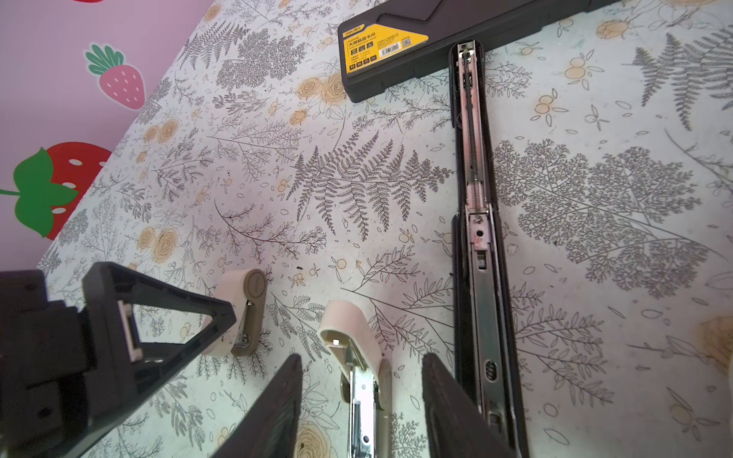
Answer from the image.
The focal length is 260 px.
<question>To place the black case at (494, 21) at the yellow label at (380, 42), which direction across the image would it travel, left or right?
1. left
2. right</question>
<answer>1.</answer>
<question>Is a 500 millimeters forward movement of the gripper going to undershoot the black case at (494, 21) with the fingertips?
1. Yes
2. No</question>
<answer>2.</answer>
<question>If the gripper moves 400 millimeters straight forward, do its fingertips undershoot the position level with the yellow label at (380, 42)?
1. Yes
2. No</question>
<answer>2.</answer>
